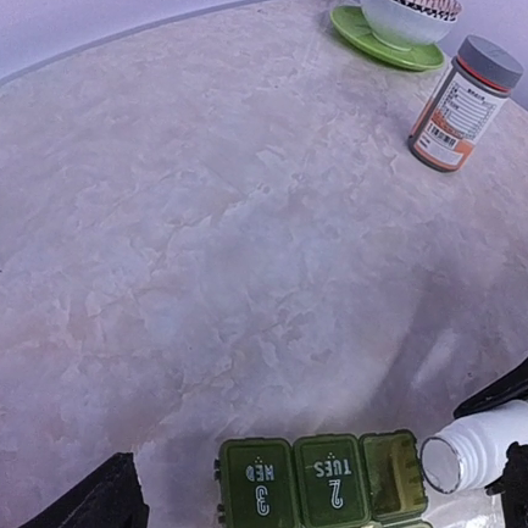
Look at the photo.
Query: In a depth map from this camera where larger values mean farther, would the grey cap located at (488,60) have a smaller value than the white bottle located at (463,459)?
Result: no
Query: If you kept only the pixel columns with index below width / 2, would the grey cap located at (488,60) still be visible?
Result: no
